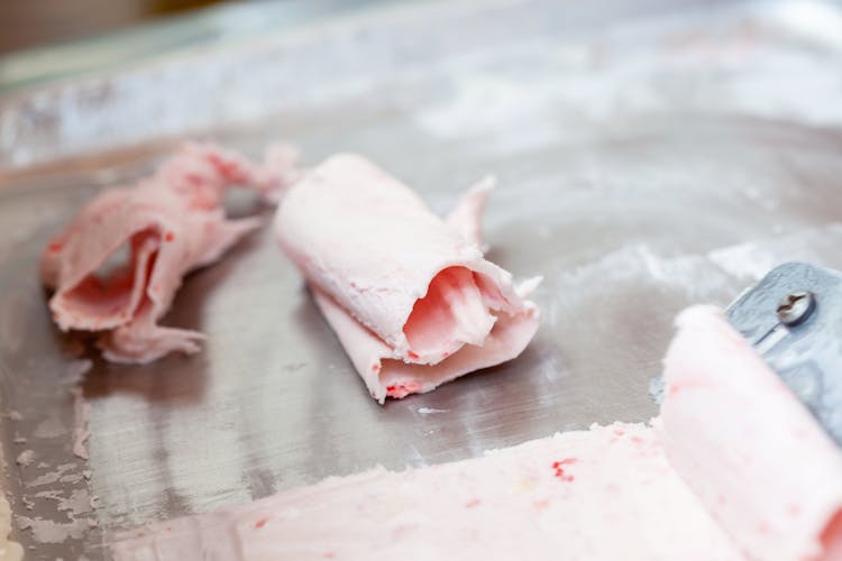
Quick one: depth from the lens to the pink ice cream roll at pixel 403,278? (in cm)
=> 38.0
